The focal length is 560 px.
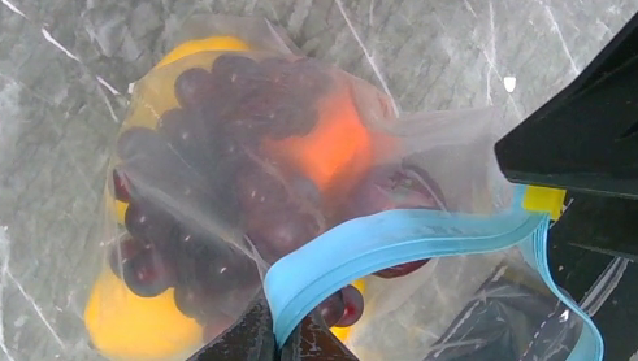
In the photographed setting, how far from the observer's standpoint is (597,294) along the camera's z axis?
1.258ft

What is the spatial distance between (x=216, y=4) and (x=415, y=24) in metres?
0.128

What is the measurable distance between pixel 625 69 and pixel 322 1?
25.1cm

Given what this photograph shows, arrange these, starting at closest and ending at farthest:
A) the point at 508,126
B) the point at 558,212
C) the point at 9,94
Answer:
the point at 558,212 < the point at 9,94 < the point at 508,126

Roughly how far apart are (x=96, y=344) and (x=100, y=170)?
106mm

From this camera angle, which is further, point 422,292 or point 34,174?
point 422,292

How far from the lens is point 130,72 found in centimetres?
34.8

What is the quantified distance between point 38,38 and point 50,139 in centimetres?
6.1

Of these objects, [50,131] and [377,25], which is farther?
[377,25]

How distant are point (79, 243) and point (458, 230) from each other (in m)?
0.272

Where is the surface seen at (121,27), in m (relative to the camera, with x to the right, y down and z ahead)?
(-0.121, -0.093, 0.348)

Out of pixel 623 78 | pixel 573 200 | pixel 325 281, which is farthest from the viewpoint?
pixel 573 200

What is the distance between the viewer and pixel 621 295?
0.385 metres

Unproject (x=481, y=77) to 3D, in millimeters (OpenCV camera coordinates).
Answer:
(108, -68, 380)

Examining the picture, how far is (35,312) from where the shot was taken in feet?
1.094

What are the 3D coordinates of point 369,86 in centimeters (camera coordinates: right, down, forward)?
(3.2, -5.9, 36.2)

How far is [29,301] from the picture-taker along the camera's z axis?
13.12 inches

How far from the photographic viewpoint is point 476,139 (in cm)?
37.0

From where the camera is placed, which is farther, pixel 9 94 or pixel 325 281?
pixel 9 94

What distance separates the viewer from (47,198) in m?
0.337

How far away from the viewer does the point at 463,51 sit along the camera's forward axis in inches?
14.92

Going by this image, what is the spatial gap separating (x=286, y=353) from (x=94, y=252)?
27.8 centimetres

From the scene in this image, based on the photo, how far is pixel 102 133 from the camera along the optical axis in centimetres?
34.4
